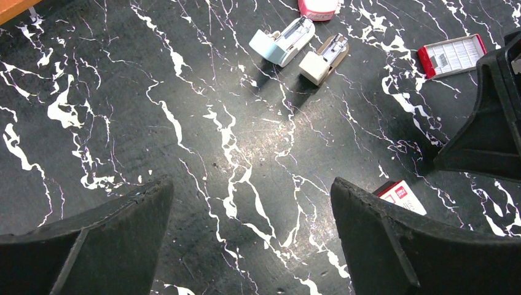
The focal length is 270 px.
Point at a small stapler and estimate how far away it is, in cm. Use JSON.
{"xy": [319, 64], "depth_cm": 21.4}
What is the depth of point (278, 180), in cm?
26.6
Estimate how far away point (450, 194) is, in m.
0.274
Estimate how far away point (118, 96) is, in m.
0.272
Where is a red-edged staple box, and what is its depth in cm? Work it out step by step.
Pixel: (449, 56)
Opposite edges: (421, 63), (485, 49)
Span in the image = √((485 - 421)² + (63 - 49)²) = 66 px
Real span ≈ 7.2 cm
Depth = focal length · real span / span in the image = 270 · 7.2 / 66 = 29.5 cm
